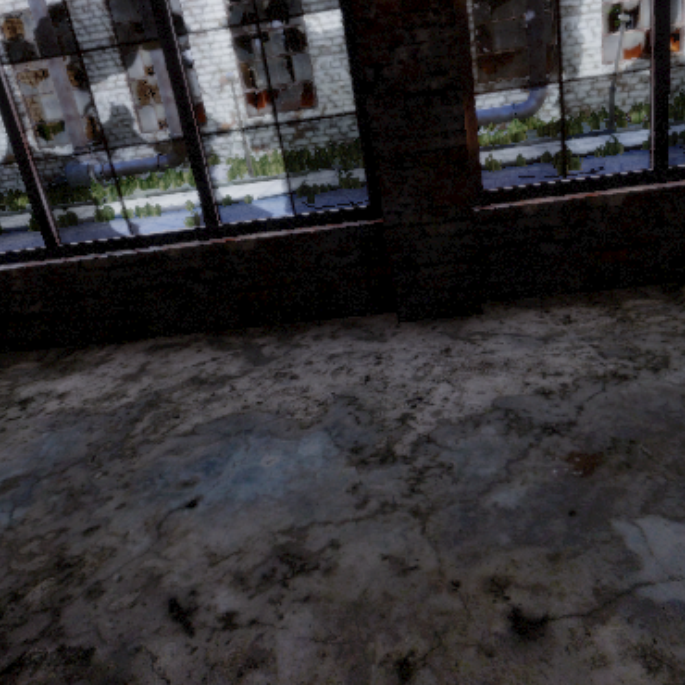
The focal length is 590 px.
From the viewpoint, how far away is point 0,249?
50.4ft

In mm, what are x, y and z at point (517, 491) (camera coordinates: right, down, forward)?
(735, 605, 2518)

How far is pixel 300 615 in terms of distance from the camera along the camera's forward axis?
2.18 m

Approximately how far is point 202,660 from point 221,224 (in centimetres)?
302

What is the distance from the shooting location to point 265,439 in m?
3.20

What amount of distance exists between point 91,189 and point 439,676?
23292 millimetres

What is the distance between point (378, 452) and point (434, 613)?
93cm

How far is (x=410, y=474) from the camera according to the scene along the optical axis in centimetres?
274

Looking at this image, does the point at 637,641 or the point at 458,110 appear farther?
the point at 458,110

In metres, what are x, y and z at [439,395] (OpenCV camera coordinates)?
(0.54, 0.27, 3.29)

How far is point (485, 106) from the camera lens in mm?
21318

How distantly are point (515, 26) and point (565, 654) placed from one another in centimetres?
4112

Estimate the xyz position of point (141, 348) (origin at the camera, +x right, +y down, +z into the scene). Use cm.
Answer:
(-150, 2, 460)

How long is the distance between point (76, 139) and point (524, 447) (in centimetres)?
2415

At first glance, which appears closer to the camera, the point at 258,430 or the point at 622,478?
the point at 622,478

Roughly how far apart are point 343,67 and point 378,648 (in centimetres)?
2241

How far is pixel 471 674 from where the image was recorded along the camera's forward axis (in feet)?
6.16

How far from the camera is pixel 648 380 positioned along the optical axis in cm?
306

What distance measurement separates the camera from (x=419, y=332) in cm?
404

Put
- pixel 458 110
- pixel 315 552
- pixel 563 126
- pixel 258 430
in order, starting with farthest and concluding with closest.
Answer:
1. pixel 563 126
2. pixel 458 110
3. pixel 258 430
4. pixel 315 552

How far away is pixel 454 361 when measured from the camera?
3588 millimetres

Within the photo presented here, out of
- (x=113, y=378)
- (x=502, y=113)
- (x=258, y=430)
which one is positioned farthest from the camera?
(x=502, y=113)

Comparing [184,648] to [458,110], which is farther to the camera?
[458,110]
